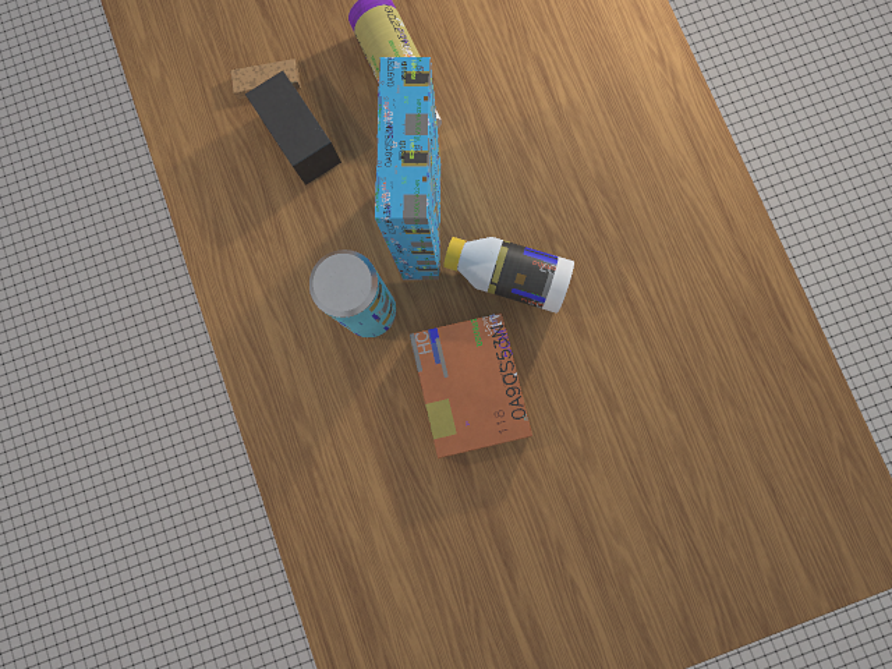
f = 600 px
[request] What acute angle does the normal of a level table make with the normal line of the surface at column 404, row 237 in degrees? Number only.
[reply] 90
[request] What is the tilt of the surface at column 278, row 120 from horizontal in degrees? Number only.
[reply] 0
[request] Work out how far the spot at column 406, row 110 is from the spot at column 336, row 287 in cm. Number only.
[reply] 13.8
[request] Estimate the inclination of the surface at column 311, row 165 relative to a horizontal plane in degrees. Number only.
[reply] 90
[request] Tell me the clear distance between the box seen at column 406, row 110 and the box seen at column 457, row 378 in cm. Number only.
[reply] 5.0
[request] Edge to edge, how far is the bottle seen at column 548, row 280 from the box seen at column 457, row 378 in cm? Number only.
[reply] 1.5
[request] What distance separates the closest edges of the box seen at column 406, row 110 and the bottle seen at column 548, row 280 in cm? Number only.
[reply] 0.5
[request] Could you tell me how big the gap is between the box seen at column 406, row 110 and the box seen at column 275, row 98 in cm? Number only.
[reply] 6.6
